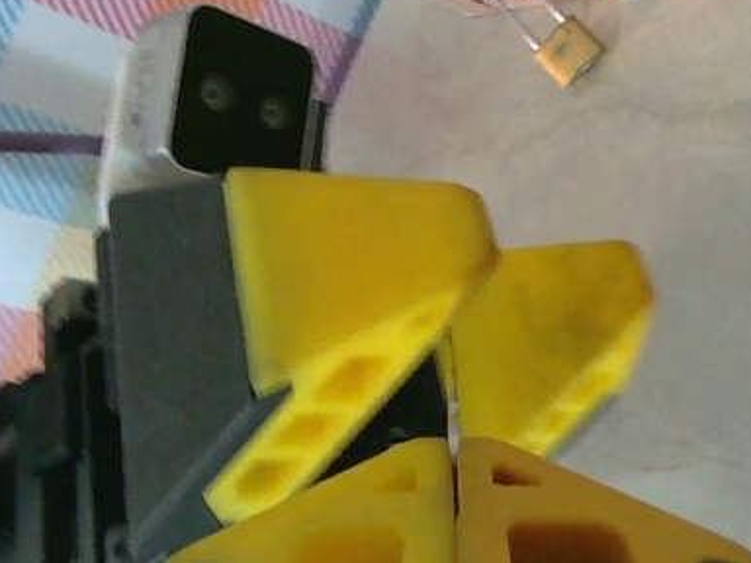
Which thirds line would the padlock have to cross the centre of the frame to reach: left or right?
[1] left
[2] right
[1] left

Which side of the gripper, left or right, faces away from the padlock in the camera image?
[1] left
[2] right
[1] left

